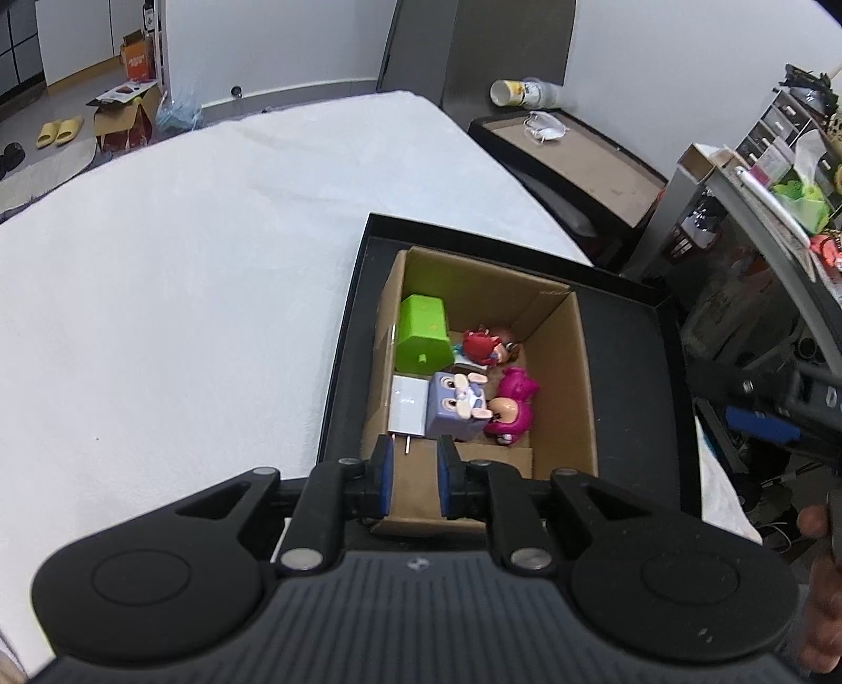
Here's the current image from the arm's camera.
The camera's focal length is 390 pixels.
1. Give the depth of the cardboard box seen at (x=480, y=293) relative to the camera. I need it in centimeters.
32.1 cm
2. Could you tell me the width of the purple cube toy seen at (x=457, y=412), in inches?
1.8 in
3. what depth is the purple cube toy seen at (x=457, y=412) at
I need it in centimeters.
28.4 cm
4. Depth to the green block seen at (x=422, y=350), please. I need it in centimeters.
30.4 cm
